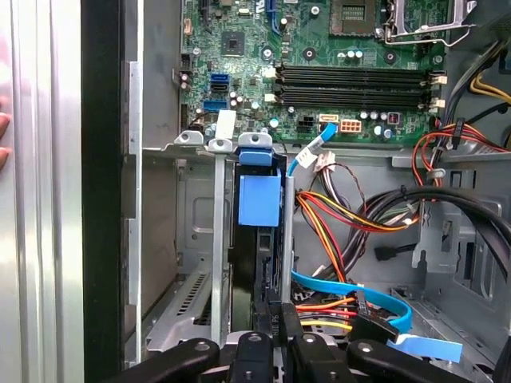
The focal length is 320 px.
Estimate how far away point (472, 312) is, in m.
0.242
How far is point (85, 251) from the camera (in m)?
0.153
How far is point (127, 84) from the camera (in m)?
0.151
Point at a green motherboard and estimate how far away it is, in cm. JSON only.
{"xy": [263, 47], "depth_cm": 29.4}
